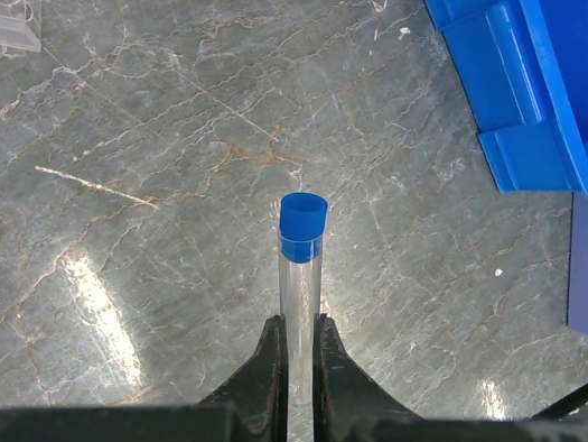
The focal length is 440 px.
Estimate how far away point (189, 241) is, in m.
0.283
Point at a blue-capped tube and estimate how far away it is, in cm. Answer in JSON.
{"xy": [304, 210], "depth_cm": 11.5}
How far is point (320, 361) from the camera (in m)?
0.102
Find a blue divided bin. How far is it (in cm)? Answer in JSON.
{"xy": [528, 86], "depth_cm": 26.6}
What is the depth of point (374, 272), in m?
0.330
